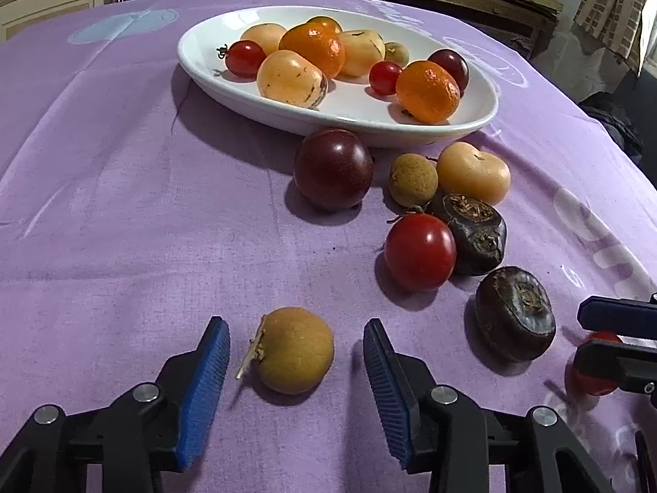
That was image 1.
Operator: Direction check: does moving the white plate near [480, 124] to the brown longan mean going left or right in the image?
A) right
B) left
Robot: B) left
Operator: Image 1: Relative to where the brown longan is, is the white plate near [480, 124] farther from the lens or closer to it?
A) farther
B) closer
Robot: A) farther
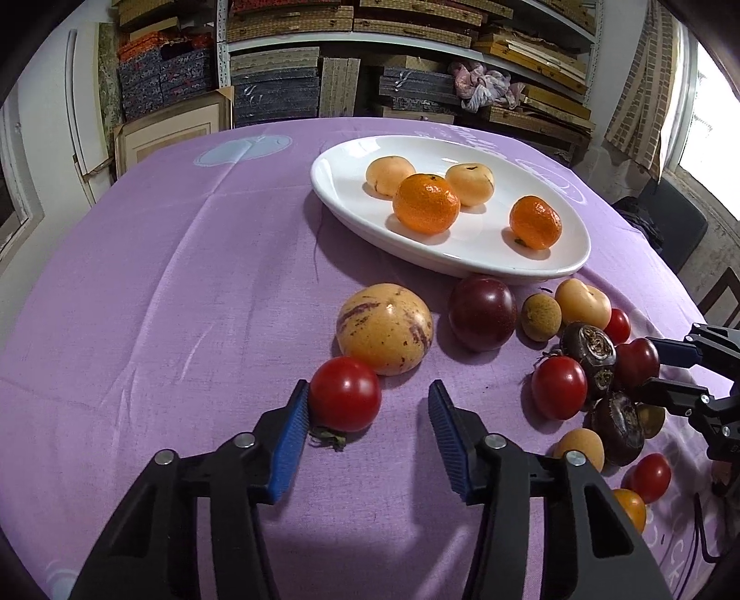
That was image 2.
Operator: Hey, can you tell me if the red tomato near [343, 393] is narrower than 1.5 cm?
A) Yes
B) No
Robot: B) No
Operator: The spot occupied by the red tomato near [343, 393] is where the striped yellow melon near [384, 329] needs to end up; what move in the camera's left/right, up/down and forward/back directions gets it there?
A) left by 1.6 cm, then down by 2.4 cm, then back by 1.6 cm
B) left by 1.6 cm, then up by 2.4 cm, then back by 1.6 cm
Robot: A) left by 1.6 cm, then down by 2.4 cm, then back by 1.6 cm
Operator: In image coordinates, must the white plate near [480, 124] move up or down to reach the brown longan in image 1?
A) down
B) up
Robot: A) down
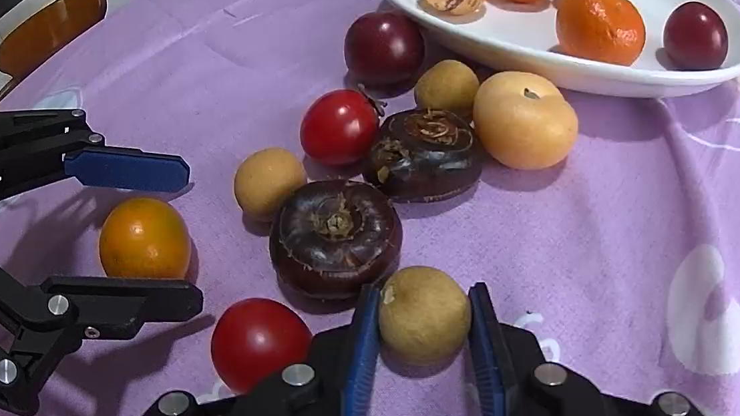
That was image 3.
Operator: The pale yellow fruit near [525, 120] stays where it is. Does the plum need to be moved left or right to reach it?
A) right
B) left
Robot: A) right
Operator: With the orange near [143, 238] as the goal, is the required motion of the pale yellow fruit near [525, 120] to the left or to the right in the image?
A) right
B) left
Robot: B) left
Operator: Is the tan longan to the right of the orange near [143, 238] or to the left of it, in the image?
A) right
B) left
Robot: A) right
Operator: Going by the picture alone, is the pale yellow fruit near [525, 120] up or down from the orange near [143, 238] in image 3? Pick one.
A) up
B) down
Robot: A) up
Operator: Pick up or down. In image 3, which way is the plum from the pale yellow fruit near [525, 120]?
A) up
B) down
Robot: A) up
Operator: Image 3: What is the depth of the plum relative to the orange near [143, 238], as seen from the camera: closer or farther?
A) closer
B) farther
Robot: B) farther
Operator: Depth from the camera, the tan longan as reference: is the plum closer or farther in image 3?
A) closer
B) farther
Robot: B) farther
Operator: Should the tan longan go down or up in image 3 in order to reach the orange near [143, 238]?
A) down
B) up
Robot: B) up
